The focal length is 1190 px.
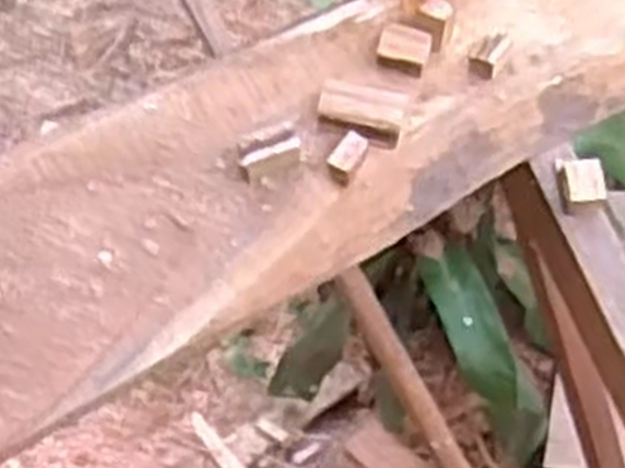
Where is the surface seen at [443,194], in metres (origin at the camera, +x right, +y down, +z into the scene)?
(0.088, -0.027, 0.797)

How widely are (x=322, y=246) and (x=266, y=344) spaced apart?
100.9 cm

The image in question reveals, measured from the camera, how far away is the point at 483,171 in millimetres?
804

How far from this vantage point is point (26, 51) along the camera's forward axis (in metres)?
2.348

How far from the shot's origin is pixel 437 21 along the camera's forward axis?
811 mm

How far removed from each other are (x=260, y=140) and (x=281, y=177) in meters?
0.031

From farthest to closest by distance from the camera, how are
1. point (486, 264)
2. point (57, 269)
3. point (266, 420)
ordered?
point (266, 420) → point (486, 264) → point (57, 269)

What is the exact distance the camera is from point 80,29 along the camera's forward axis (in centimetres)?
235.4

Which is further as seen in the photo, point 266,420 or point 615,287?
point 266,420

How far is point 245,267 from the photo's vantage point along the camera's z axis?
762mm

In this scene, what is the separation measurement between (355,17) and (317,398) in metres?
0.883

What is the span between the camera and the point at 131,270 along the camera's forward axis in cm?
76.0

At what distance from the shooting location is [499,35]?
2.664ft

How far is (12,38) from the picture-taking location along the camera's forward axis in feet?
7.756

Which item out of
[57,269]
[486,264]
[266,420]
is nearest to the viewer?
[57,269]

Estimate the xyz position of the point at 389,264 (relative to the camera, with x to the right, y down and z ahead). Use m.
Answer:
(0.099, 0.039, 1.522)

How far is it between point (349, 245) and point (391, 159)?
6.4 centimetres

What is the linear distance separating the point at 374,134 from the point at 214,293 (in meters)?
0.149

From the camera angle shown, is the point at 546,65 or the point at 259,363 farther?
the point at 259,363

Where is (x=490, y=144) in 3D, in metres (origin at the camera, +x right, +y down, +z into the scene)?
(0.121, -0.060, 0.806)

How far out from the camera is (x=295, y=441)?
63.63 inches

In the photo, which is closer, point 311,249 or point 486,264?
point 311,249

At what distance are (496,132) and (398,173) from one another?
0.075 metres
